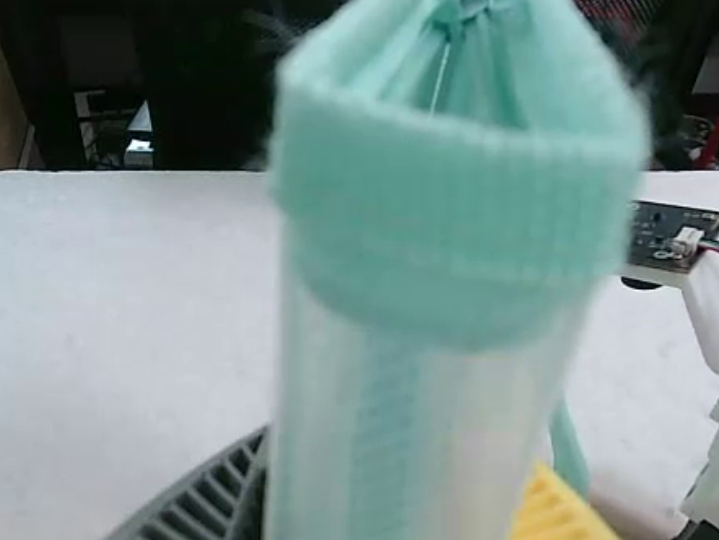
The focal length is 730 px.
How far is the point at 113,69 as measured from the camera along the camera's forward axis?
4.525ft

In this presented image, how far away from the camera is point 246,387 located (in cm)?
32.5

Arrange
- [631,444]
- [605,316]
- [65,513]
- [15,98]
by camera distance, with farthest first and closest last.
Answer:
[15,98], [605,316], [631,444], [65,513]

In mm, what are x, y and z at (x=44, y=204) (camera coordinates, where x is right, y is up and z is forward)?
(-185, 39, 429)

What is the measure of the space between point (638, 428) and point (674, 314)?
3.67 inches

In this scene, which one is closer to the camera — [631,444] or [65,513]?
[65,513]

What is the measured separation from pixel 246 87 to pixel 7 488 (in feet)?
1.319

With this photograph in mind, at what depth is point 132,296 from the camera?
36.9 cm

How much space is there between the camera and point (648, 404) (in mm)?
339

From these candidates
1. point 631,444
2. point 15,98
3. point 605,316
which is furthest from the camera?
point 15,98

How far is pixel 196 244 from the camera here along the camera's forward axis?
0.411 meters

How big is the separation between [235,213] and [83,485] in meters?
0.201

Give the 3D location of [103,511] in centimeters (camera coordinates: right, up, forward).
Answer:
(-9.6, -9.0, 26.8)

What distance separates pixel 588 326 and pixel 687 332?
0.167 ft

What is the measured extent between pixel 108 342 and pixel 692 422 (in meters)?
0.269

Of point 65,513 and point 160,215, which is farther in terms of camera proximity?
point 160,215

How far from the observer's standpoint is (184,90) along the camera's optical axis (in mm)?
602

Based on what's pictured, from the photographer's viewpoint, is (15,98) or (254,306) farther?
(15,98)

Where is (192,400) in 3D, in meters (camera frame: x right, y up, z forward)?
(-0.073, -0.057, 0.316)

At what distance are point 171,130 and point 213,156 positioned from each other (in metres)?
0.042

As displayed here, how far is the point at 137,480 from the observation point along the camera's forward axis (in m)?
0.281

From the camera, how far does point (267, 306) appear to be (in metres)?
0.372

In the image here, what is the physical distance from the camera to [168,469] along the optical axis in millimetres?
287
